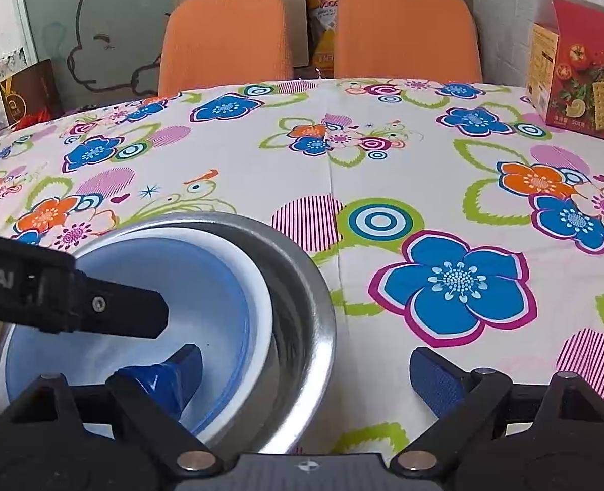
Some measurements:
Depth reading at the point at (512, 283)? Answer in inches.
7.3 in.

quick q: the blue bowl @ (208, 293) under 4 in from the cam? Reply YES or NO.
NO.

Estimate the distance that separates the steel bowl @ (304, 312) and the blue bowl @ (208, 293). Answer in inches.
1.5 in.

Tell me how far into the scene the steel bowl @ (304, 312) sits, measured from the camera. Answer in inches.
5.1 in.

Does the camera see the point at (392, 69) at a greater distance than the point at (149, 197)? Reply YES or NO.
YES.

Guess how far the point at (240, 241) is from the lens. Answer in inches.
6.1 in.

What is the direct line distance between the point at (253, 389) and the point at (240, 241)? Answer in inches.
2.8 in.

